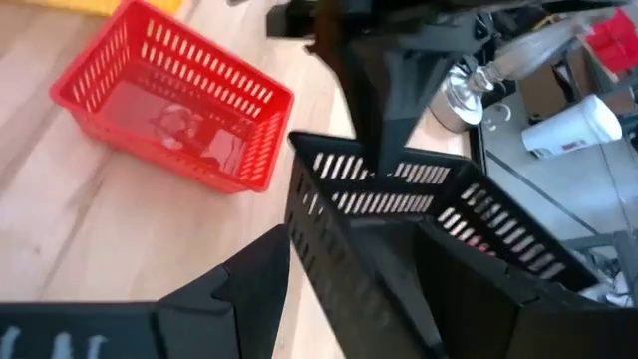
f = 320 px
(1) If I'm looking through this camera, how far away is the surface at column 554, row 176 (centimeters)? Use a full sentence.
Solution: Along the camera's viewing axis, the surface at column 554, row 176 is 309.9 centimeters out.
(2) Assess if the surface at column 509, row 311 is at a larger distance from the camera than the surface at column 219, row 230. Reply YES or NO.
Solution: NO.
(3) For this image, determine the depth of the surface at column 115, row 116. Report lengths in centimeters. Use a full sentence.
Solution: The surface at column 115, row 116 appears at a camera distance of 26.5 centimeters.
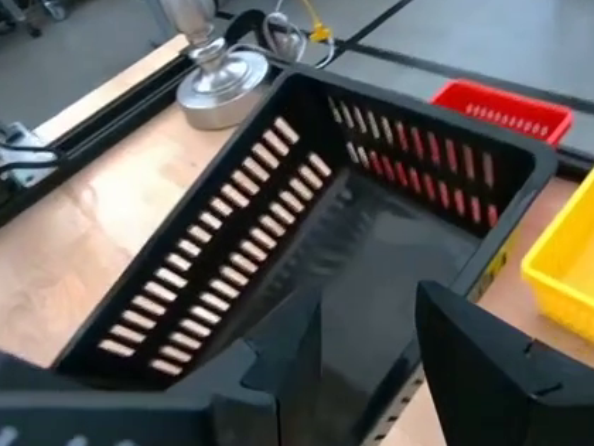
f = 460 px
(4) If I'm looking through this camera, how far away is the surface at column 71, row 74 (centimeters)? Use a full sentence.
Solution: Along the camera's viewing axis, the surface at column 71, row 74 is 296.3 centimeters out.
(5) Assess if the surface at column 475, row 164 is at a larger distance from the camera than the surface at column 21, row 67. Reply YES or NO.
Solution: NO.
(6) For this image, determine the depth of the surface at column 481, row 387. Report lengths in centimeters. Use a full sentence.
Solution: The surface at column 481, row 387 appears at a camera distance of 7.0 centimeters.
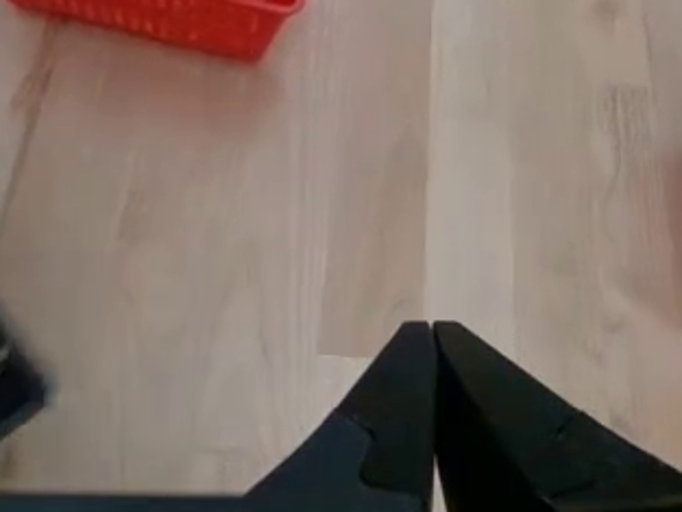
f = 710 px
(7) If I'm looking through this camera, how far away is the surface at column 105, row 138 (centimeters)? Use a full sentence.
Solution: Along the camera's viewing axis, the surface at column 105, row 138 is 32.7 centimeters out.
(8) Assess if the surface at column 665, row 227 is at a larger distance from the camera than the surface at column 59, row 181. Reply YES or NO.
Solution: YES.
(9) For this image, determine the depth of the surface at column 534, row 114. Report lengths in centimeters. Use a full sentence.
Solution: The surface at column 534, row 114 appears at a camera distance of 38.8 centimeters.
